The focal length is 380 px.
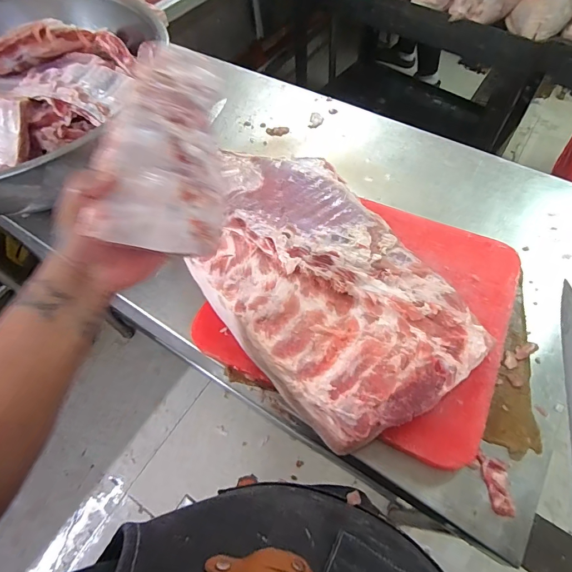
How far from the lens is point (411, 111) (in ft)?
6.59

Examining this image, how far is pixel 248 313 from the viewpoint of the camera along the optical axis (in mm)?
500

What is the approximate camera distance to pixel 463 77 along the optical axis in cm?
226.9

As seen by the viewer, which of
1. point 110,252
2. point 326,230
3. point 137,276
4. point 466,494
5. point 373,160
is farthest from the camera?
point 373,160

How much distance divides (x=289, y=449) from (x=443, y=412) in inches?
39.69

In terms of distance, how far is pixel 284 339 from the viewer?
1.582 ft

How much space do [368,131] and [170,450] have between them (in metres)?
1.23

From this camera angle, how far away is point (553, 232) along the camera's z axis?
61.0 centimetres

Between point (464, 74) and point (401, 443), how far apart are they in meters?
2.60

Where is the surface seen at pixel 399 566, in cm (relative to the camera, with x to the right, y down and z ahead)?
(8.9, 21.4, 30.5)

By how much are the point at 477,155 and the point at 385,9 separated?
86.5cm

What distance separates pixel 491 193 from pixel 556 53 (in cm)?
77.7

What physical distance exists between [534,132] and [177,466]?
2.38 m

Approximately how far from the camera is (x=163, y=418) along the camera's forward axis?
4.712 feet

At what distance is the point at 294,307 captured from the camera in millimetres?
510

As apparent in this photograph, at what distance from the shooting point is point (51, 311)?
14.00 inches

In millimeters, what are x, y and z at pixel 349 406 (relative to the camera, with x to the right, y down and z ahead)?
(71, 128, 421)

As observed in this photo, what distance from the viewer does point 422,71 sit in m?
2.15

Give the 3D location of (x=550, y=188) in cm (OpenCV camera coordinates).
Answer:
(47.9, -17.7, 65.1)

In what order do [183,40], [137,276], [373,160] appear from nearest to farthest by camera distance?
1. [137,276]
2. [373,160]
3. [183,40]

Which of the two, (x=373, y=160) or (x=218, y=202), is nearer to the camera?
(x=218, y=202)

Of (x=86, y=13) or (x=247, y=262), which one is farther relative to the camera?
(x=86, y=13)

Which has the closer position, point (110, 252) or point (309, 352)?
point (110, 252)
